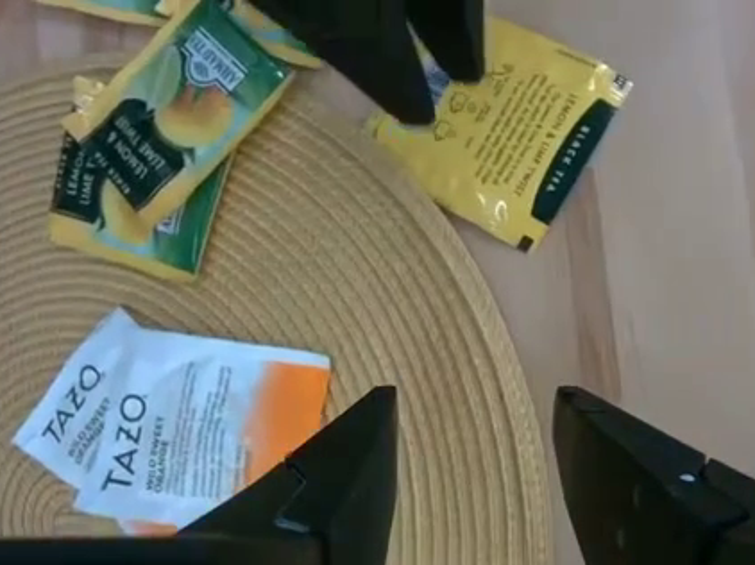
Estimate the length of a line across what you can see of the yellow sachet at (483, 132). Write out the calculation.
Physical span ≈ 6.6 cm
Edges: (441, 204), (541, 35)
Span in pixels = √((541 − 441)² + (204 − 35)²) = 196 px
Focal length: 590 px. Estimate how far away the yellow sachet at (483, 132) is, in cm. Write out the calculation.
Distance = focal length × physical span ÷ span in pixels = 590 × 6.6 ÷ 196 = 19.9 cm
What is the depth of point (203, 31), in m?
0.22
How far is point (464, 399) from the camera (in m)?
0.19
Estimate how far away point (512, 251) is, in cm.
19.2
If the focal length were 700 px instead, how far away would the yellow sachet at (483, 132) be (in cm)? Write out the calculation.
Distance = focal length × physical span ÷ span in pixels = 700 × 6.6 ÷ 196 = 23.6 cm
